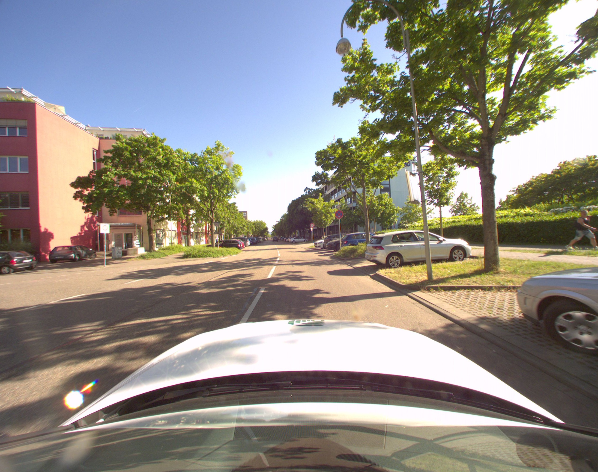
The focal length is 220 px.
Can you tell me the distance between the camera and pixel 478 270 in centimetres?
664

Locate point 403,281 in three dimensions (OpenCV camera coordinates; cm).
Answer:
(290, 132, 645)

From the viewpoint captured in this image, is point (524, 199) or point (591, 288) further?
point (524, 199)

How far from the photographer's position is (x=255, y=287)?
663 cm

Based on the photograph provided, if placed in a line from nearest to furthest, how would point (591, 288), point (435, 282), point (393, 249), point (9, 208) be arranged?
point (591, 288), point (435, 282), point (393, 249), point (9, 208)

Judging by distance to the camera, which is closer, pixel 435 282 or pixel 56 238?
pixel 435 282

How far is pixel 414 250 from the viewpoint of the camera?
8.94 m

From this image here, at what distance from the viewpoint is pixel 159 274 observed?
35.4 feet

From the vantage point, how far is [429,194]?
14.8 meters

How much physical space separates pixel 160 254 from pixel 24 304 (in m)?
15.9

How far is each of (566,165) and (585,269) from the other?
3077 cm

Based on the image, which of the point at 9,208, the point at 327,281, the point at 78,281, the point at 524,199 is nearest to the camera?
the point at 327,281

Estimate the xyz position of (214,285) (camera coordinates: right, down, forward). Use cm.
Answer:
(-292, 164, 735)

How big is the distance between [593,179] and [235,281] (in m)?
29.9

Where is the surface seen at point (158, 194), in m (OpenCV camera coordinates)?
(-11.64, -3.22, 17.97)

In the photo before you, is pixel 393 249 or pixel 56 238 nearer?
pixel 393 249

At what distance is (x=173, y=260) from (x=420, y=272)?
58.7 feet

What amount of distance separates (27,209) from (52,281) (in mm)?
18861

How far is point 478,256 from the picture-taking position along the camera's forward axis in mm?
6918

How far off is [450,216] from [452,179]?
1517cm

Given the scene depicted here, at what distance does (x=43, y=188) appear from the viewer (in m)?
21.6

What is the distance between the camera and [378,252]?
355 inches

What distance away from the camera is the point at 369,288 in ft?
21.0
